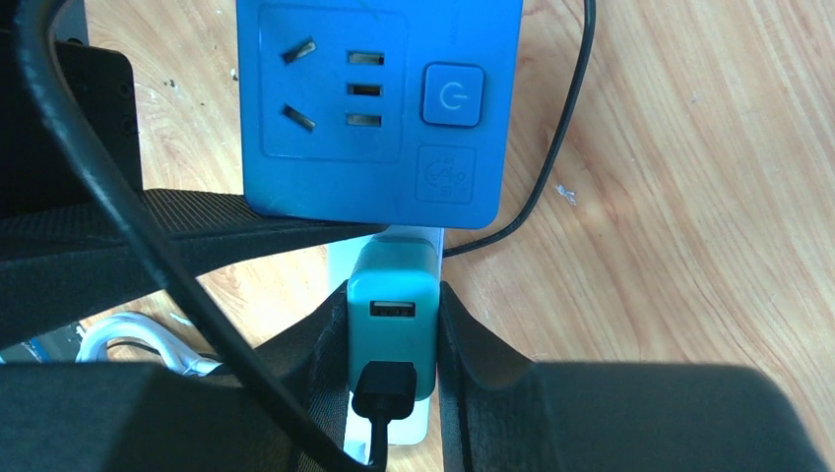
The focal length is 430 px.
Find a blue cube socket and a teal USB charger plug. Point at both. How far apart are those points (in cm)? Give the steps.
Blue cube socket: pixel (375, 76), depth ≈ 9.0 cm
Teal USB charger plug: pixel (395, 277), depth ≈ 11.5 cm
Offset in the image plane ≈ 4.6 cm
Depth offset = 11.5 - 9.0 = 2.5 cm
Total distance = √(offset in the image plane² + depth offset²) = √(4.6² + 2.5²) = 5.2 cm
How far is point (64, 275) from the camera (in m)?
0.08
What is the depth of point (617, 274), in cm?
17.5
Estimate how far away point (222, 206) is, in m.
0.11
